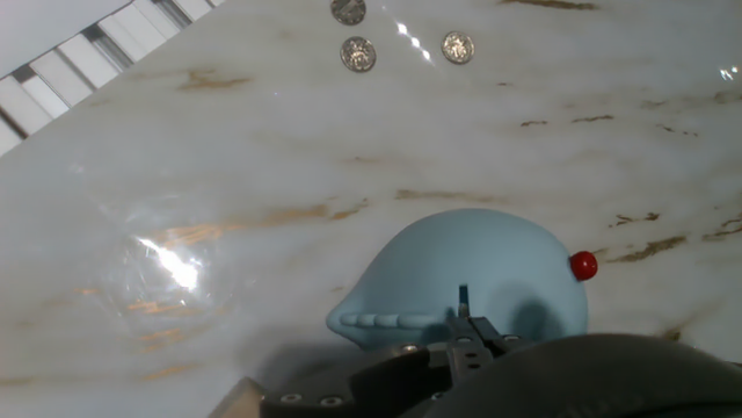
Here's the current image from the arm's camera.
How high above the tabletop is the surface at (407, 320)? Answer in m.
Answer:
0.083
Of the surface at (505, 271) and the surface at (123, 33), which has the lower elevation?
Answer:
surface at (123, 33)
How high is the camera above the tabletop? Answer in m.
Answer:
0.325
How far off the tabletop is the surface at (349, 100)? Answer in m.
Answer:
0.000
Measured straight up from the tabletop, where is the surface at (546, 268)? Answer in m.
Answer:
0.106
